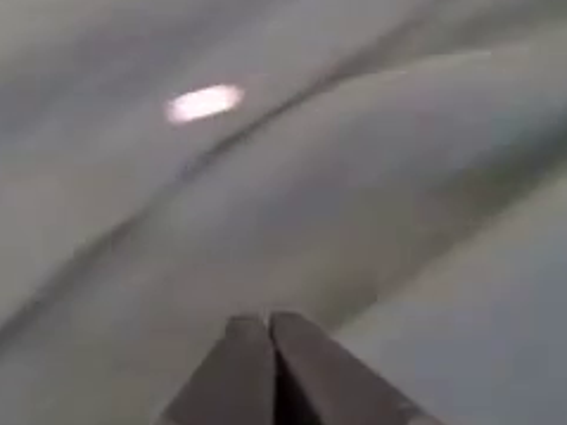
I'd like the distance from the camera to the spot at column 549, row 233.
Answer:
Around 20.7 centimetres.
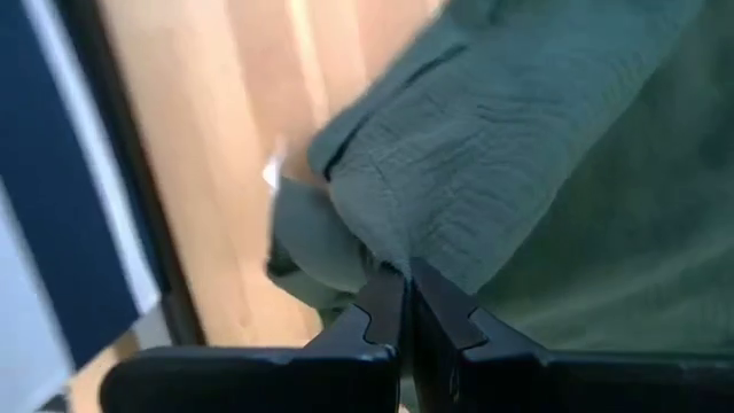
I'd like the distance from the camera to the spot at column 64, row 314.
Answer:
Around 21.5 centimetres.
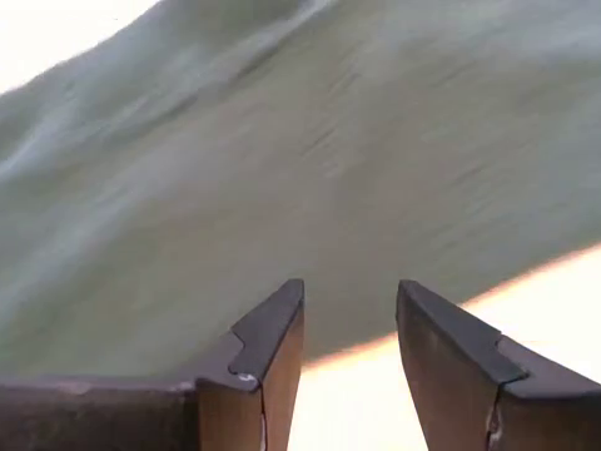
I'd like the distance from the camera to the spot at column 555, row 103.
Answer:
Around 18.2 centimetres.
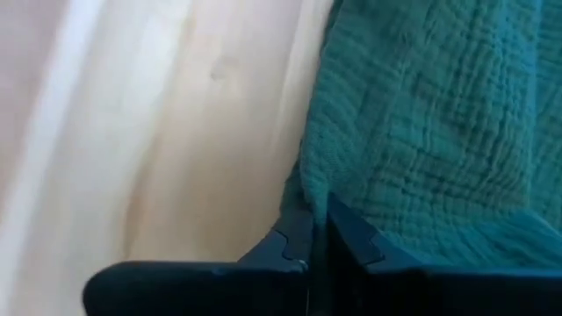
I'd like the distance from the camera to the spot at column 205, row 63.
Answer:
Around 12.0 centimetres.
